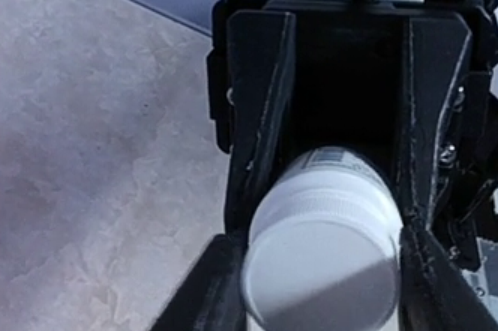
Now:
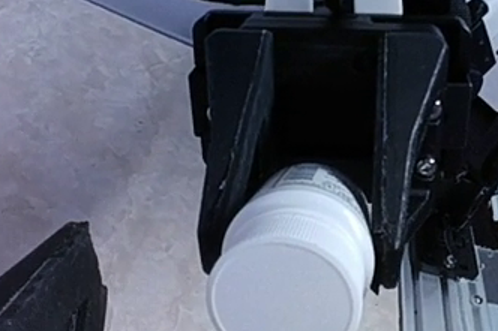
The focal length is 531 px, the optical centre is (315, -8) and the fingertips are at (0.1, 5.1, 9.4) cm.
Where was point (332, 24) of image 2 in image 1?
[355, 9]
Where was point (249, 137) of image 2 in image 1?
[275, 118]
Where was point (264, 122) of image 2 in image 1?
[287, 104]
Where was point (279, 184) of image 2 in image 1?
[309, 166]
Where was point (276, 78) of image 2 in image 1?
[298, 61]
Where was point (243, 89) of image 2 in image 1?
[268, 69]
